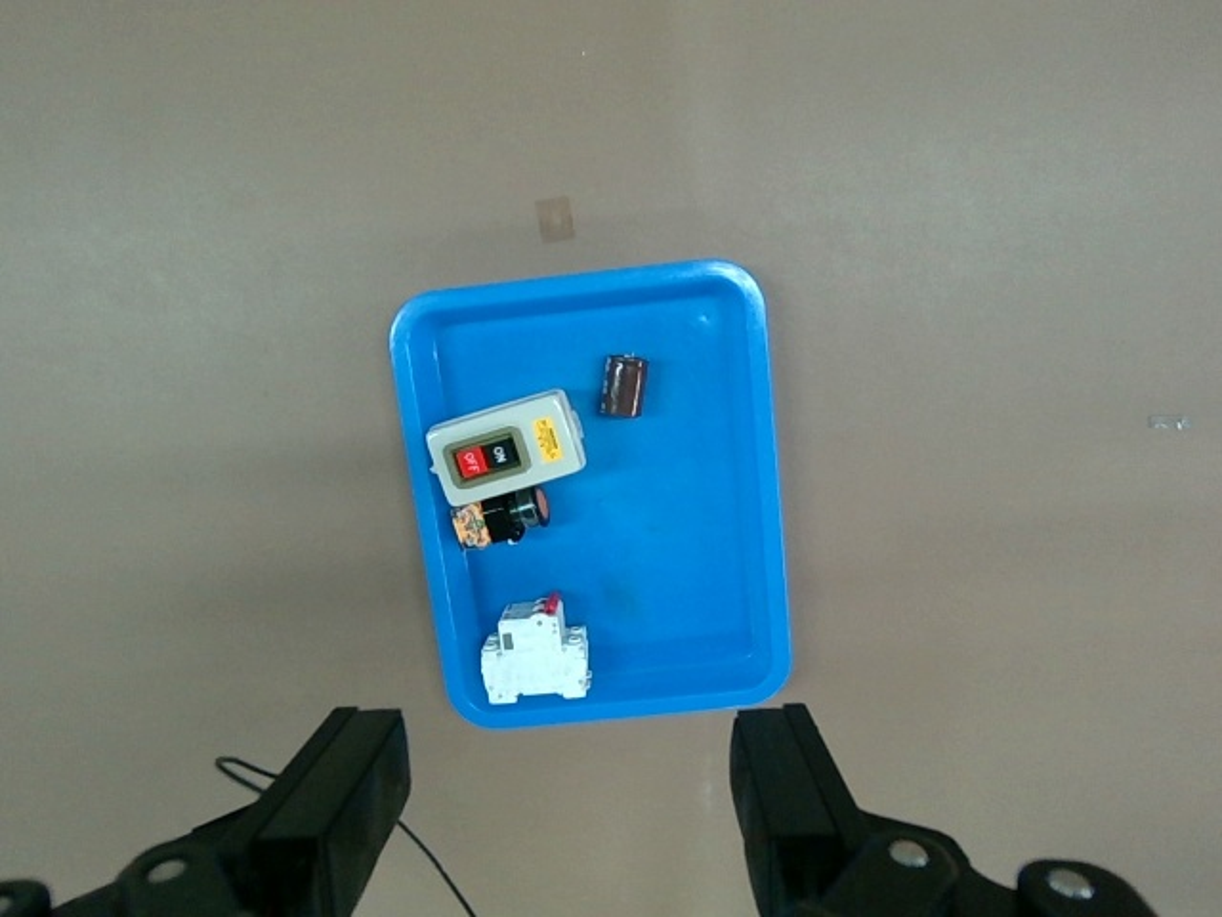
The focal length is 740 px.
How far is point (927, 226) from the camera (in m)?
0.525
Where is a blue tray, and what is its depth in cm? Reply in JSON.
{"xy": [659, 549], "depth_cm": 57.4}
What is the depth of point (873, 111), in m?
0.511
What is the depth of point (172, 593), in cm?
58.7
